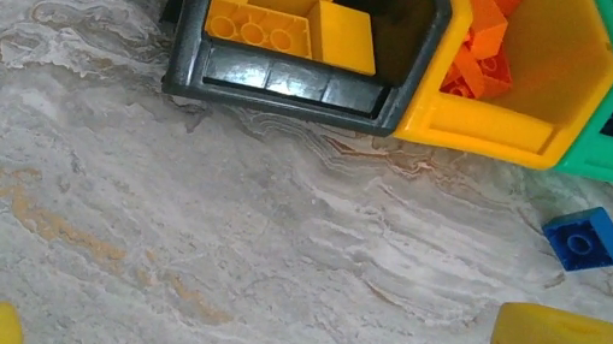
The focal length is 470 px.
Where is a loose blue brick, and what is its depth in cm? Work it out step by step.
Position in the image: (584, 239)
Edge pixels: (571, 214), (601, 267)
Apparent size = √((601 − 571)² + (267 − 214)²) = 61 px
Physical size ≈ 3.5 cm
Depth = focal length × physical size ÷ apparent size = 470 × 3.5 ÷ 61 = 27.0 cm
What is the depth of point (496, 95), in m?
0.316
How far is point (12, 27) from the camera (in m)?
0.213
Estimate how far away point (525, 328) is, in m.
0.083
